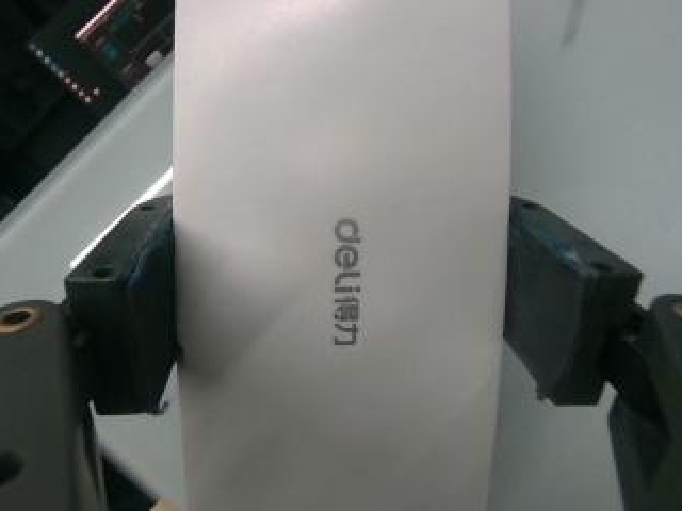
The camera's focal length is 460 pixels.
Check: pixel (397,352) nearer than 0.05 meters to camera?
No.
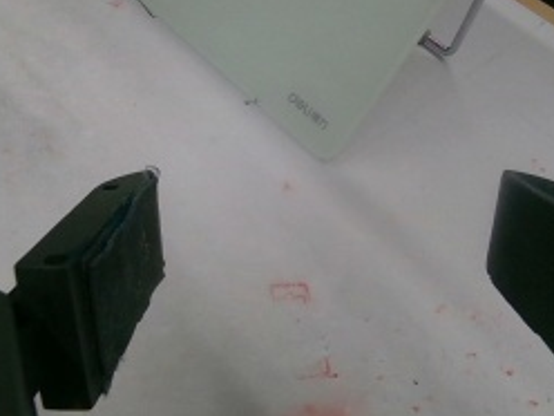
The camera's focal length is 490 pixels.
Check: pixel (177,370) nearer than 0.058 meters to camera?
No.
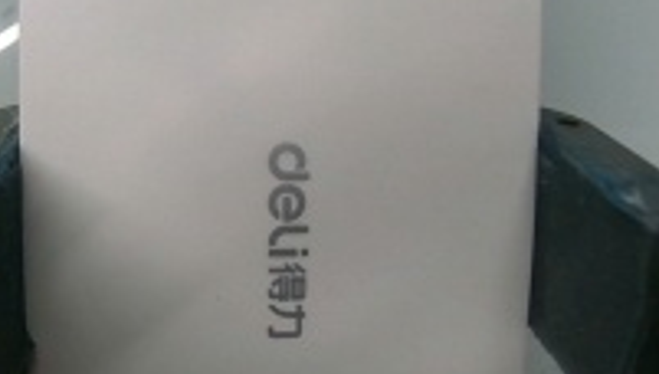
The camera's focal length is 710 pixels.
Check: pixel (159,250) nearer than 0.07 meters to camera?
No.
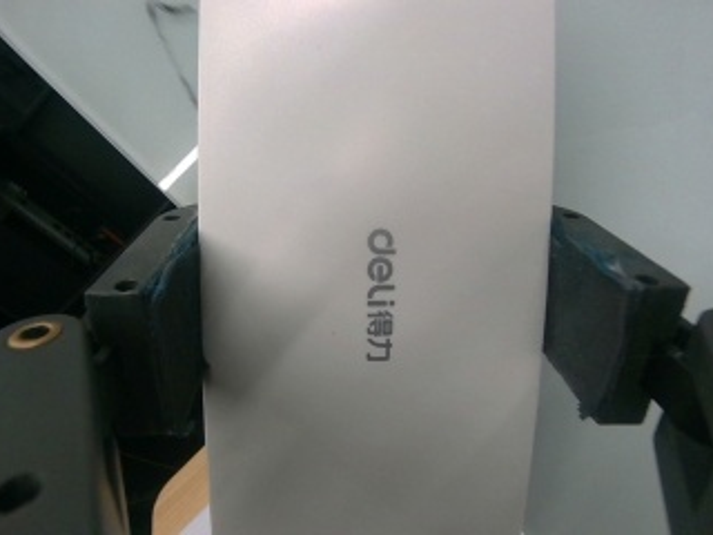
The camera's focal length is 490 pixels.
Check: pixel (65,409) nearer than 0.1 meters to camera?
Yes.
